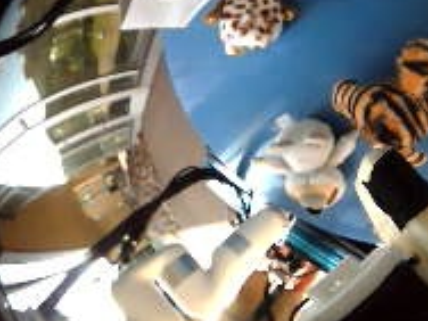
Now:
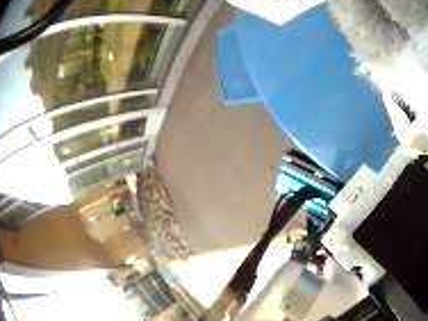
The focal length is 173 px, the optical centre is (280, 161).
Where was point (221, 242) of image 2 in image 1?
[204, 218]
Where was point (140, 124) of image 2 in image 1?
[125, 103]
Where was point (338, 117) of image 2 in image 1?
[226, 118]
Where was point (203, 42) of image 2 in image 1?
hidden
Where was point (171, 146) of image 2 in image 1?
[155, 125]
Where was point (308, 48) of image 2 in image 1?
[201, 50]
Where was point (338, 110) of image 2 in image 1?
[225, 111]
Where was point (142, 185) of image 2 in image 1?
[132, 162]
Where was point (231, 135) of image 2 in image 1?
hidden
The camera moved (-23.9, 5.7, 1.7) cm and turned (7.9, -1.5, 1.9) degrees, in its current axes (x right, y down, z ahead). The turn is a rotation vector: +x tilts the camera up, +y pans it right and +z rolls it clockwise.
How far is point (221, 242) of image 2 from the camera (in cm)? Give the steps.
Same point in image 1: (204, 218)
Lens distortion: too large to triangulate
Estimated depth ≈ 265.2 cm
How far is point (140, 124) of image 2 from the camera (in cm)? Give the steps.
Same point in image 1: (125, 103)
Lens distortion: too large to triangulate
Estimated depth ≈ 248.7 cm
